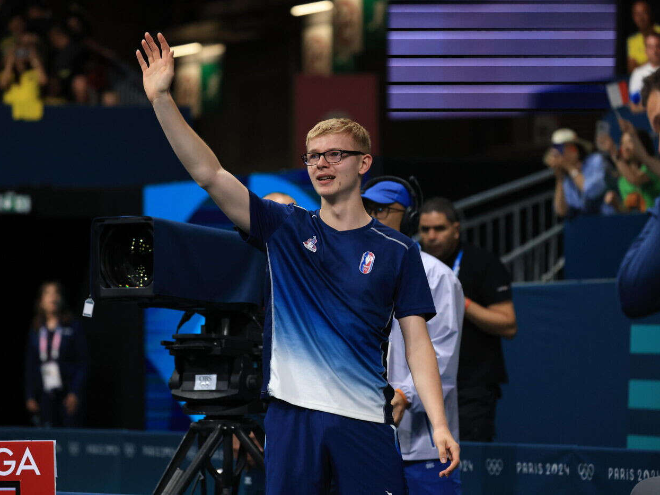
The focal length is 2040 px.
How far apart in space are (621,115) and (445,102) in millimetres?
6931

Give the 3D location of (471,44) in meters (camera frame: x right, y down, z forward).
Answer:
(1.78, -2.56, 25.72)

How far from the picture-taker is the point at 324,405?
19.7 feet

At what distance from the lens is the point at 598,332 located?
15.0 meters

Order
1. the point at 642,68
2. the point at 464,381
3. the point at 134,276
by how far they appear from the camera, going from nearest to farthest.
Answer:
the point at 134,276
the point at 464,381
the point at 642,68

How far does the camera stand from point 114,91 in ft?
86.8

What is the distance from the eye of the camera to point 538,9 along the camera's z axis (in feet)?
83.1

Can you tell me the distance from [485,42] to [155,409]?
24.5ft

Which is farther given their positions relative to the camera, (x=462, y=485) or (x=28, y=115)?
(x=28, y=115)

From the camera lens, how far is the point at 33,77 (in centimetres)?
2425

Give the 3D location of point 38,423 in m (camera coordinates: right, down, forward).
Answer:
(-2.93, 1.77, 20.51)

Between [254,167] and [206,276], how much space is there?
91.0 feet

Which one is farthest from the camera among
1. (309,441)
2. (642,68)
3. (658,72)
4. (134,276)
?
(642,68)

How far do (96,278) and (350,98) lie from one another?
1884cm

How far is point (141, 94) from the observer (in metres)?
27.4

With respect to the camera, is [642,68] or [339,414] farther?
[642,68]

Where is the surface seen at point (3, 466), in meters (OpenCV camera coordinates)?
(-1.20, 0.81, 7.51)

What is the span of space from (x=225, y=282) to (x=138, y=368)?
14.0 m

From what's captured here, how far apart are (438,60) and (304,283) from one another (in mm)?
19654

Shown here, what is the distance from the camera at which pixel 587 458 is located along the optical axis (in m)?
11.0

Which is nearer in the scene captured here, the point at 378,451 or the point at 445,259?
the point at 378,451

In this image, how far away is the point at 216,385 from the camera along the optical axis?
8028 millimetres

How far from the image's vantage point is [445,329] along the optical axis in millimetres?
8293
